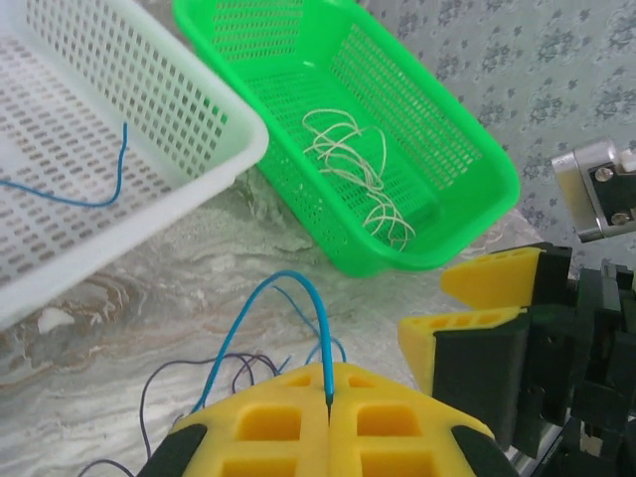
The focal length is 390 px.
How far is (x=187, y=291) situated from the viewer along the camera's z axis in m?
0.326

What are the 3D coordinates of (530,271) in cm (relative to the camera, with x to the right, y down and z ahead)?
(12.4, 2.0, 23.2)

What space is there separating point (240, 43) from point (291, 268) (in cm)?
29.0

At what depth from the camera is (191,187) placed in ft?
0.835

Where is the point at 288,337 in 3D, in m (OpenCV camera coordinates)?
(-0.030, 0.086, 0.340)

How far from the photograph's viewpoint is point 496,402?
0.517 ft

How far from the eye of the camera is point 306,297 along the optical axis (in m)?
0.367

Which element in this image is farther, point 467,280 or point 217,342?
point 217,342

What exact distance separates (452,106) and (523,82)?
21.0 cm

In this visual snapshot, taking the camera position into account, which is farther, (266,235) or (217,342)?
(266,235)

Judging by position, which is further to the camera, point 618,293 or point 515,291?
point 515,291

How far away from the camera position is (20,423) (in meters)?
0.242

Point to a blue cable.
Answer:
(325,343)

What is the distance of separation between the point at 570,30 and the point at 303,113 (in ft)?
1.264

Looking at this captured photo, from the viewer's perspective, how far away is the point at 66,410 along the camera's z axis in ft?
0.833

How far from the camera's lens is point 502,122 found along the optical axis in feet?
2.078

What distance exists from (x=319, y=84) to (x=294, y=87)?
1.68 inches

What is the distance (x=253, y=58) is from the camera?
496 millimetres
